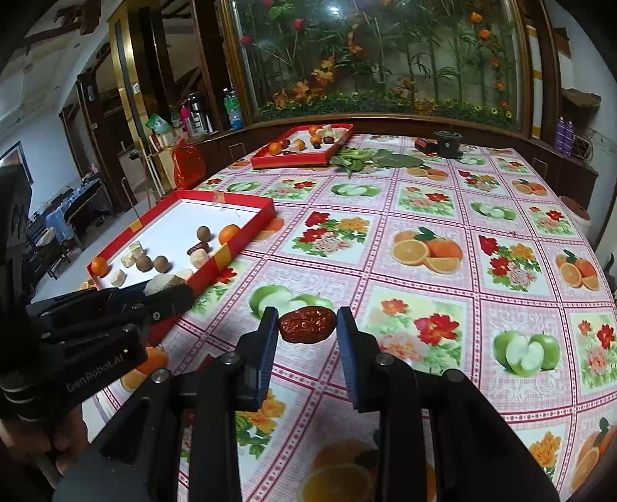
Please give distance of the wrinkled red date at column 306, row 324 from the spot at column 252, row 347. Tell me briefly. Somewhere around 32 mm.
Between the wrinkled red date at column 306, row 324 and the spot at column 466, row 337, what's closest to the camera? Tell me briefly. The wrinkled red date at column 306, row 324 is closer to the camera.
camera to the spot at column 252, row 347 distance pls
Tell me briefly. About 82 mm from the camera.
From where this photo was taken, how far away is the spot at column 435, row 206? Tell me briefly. Close to 319 mm.
